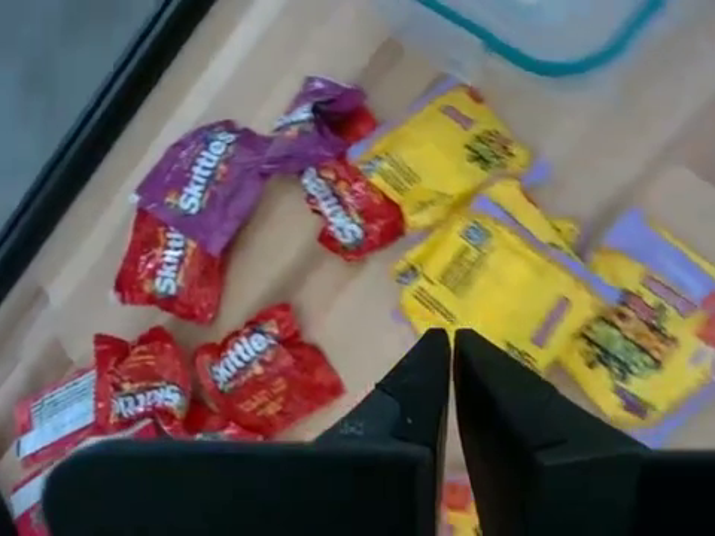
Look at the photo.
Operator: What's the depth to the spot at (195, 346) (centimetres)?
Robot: 32.2 cm
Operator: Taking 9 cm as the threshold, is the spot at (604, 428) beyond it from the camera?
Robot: No
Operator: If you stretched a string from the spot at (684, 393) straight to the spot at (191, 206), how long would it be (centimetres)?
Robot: 29.1 cm
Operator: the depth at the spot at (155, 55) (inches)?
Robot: 14.5 in
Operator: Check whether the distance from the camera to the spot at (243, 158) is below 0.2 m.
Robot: No
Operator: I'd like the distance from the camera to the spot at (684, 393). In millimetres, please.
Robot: 197 mm
